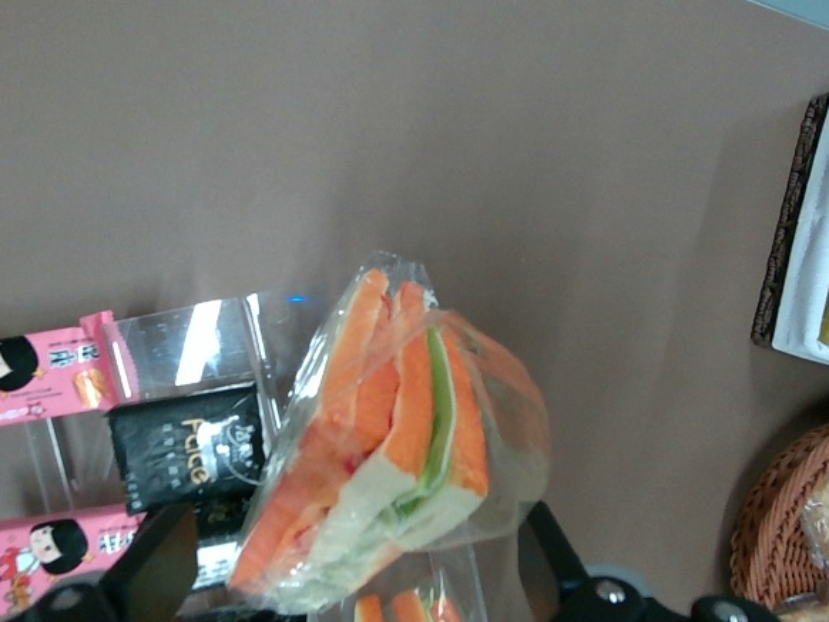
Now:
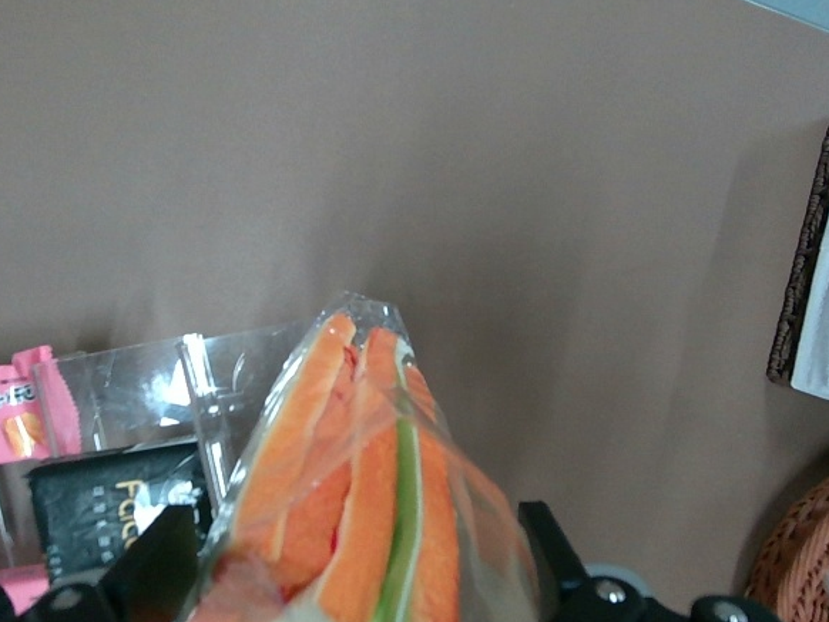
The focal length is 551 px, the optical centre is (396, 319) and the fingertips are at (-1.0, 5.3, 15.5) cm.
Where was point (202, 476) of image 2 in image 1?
[256, 414]
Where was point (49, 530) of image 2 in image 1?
[127, 460]
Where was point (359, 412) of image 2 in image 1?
[399, 336]
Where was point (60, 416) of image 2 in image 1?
[122, 371]
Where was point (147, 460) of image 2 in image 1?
[207, 401]
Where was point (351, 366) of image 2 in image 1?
[387, 309]
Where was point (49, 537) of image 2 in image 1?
[127, 466]
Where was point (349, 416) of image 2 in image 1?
[391, 339]
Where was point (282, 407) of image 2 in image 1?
[341, 334]
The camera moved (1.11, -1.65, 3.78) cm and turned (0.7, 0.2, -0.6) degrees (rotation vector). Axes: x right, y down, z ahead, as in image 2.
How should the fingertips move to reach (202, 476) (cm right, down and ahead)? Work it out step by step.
In image 1: (256, 414)
Lens distortion: small
Without the rotation = (256, 414) rotated by (-0.7, -0.2, 0.6) degrees = (253, 420)
Parallax in y = 420 − 476 = -56 px
Pixels from centre = 420 − 319 = 101 px
Depth = (focal length × move down − pixels from centre × move ahead) / parallax = (551 × (-1.65) − 101 × 3.78) / (-56) = (-909.15 − 381.78) / (-56) = -1290.93 / (-56) = 23.1 cm
Right of the camera = (x − centre x) × depth / focal length = (202 − 396) × 23.1 / 551 = -8.1 cm
Down from the camera = (y − centre y) × depth / focal length = (476 − 319) × 23.1 / 551 = 6.6 cm
From the fingertips = (right, down, depth) − fingertips = (-8.1, 6.6, 23.1) − (-1.0, 5.3, 15.5) = (-7.1, 1.3, 7.6) cm
Between the fingers? no
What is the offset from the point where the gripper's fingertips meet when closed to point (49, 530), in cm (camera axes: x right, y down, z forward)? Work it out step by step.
In image 1: (127, 460)
Lens distortion: small
Without the rotation = (127, 460) rotated by (-0.7, -0.2, 0.6) degrees = (122, 465)
Parallax in x = 122 − 49 = 73 px
Pixels from centre = 122 − 396 = -274 px
Depth = (focal length × move right − pixels from centre × move ahead) / parallax = (551 × 1.11 − (-274) × 3.78) / 73 = (611.61 − (-1035.72)) / 73 = 1647.33 / 73 = 22.6 cm
Right of the camera ≈ -14.4 cm
Down from the camera ≈ 8.8 cm
From the fingertips = (right, down, depth) − fingertips = (-14.4, 8.8, 22.6) − (-1.0, 5.3, 15.5) = (-13.4, 3.5, 7.1) cm
Between the fingers? no
